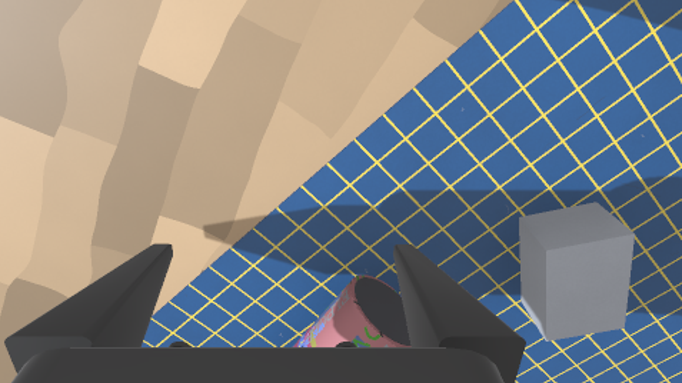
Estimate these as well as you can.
The distance from the fingertips to the block is 9.7 cm.
To bring the fingertips to the spot at (348, 136), the gripper must move 2.2 cm right, 3.7 cm up and 1.3 cm forward.
Aligning the claw with the spot at (82, 192) in the end effector's frame takes 7.1 cm left and 1.6 cm up.
The along-axis distance from the fingertips to the spot at (82, 192) works out to 1.2 cm.
The approach-axis offset between the TCP and the spot at (103, 207) is 1.2 cm.
In this image, the spot at (103, 207) sits on the gripper's left.
Relative to where the jaws point in the wrist view, the spot at (103, 207) is 1.0 cm up.
